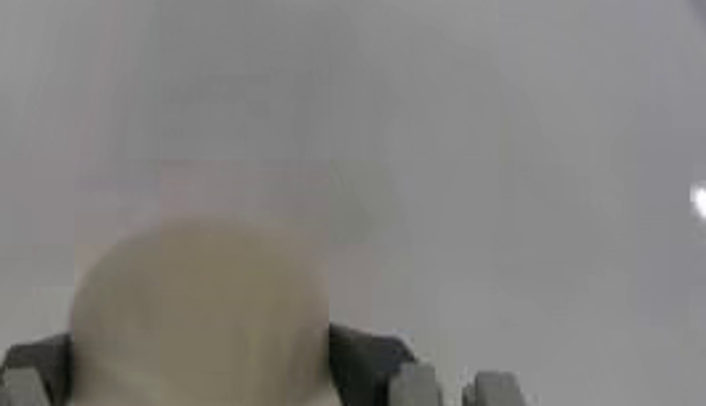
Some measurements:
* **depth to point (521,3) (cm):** 31.8
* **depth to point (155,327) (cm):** 22.4
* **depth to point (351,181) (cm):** 31.1
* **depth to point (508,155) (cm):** 33.2
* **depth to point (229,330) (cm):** 22.8
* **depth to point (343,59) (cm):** 30.4
